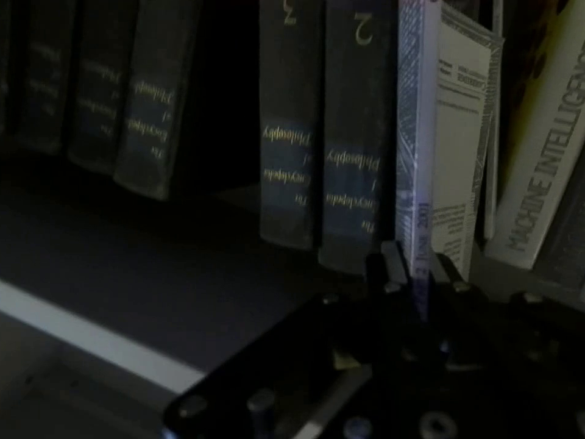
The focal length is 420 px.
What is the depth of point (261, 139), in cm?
28.7
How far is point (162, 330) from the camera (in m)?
0.288
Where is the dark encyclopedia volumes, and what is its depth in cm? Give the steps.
Pixel: (290, 122)
Edge pixels: (259, 125), (318, 125)
Size in the image = 318 − 259 = 59 px
True size ≈ 4.1 cm
Distance from the camera = focal length × true size / size in the image = 420 × 4.1 / 59 = 29.2 cm
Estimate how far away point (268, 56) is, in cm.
27.1
